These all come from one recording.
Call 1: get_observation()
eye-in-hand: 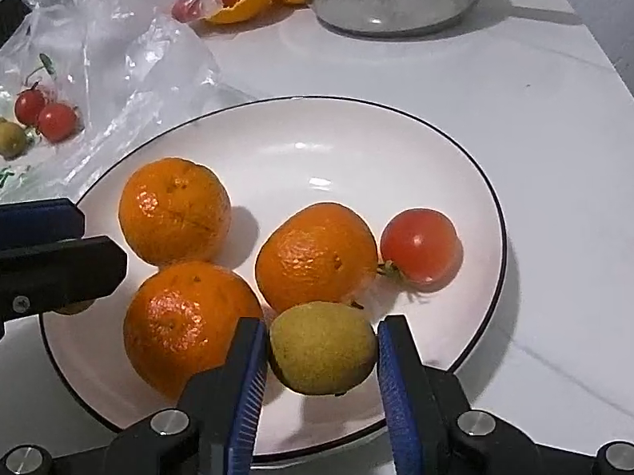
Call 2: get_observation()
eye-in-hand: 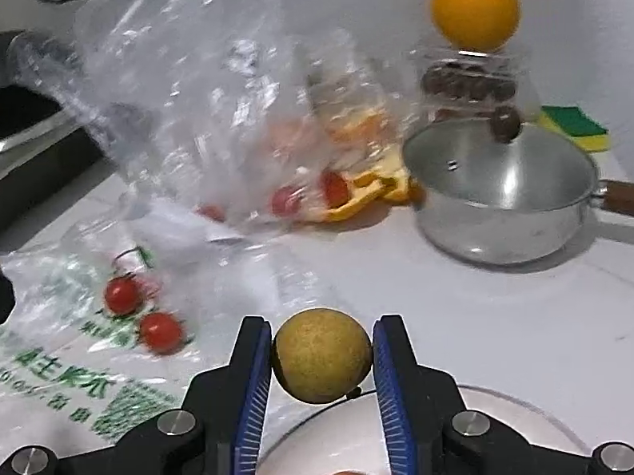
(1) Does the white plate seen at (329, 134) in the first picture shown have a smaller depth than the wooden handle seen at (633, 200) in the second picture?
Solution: Yep
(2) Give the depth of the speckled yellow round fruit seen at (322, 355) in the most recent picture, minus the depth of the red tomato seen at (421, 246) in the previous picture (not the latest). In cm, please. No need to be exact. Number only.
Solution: -6
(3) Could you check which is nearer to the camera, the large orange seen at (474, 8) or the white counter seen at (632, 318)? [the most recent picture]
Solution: white counter
